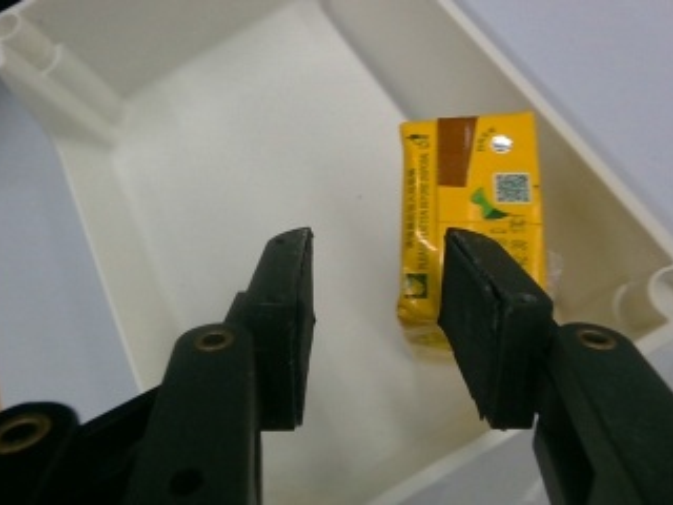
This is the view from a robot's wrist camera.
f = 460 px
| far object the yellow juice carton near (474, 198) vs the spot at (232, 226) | the spot at (232, 226) |
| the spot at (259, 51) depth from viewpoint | 301 millimetres |
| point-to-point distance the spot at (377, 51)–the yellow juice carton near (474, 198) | 182 millimetres |
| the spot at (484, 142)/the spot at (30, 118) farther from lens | the spot at (30, 118) |
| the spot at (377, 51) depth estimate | 276 millimetres |
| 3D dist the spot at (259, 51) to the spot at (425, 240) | 228 millimetres |
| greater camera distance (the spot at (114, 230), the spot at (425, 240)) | the spot at (114, 230) |
